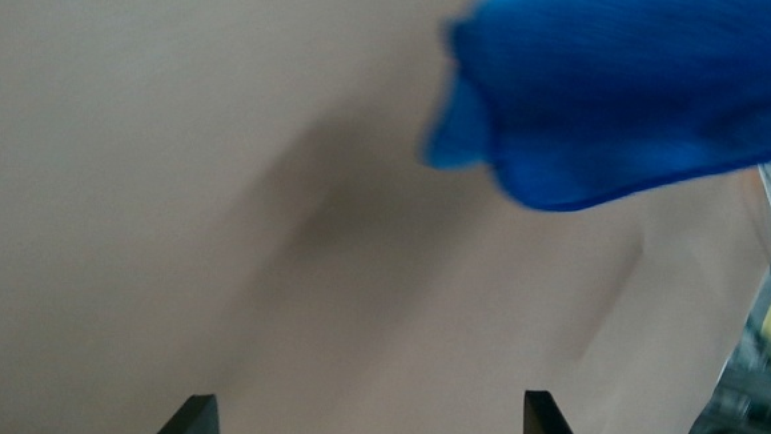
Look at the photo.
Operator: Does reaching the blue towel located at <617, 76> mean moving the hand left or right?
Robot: Hmm, right.
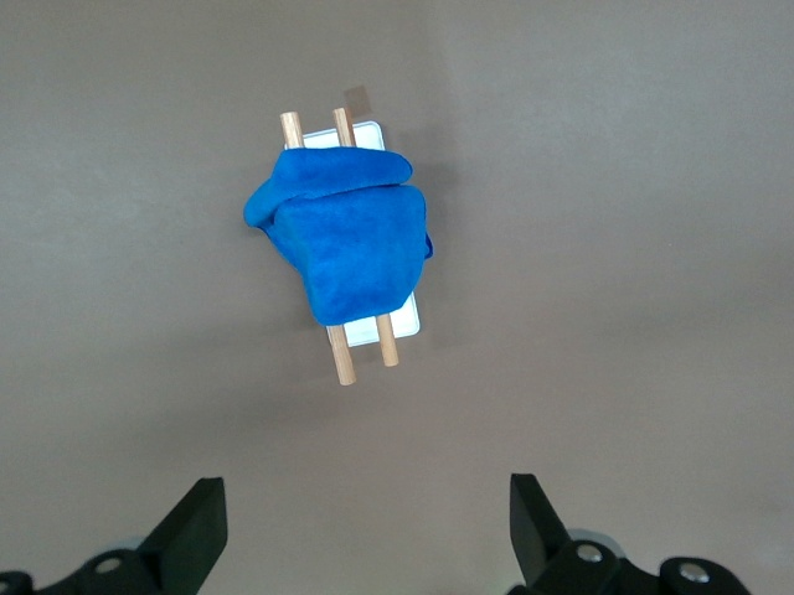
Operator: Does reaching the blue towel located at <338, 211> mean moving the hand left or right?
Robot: Hmm, left.
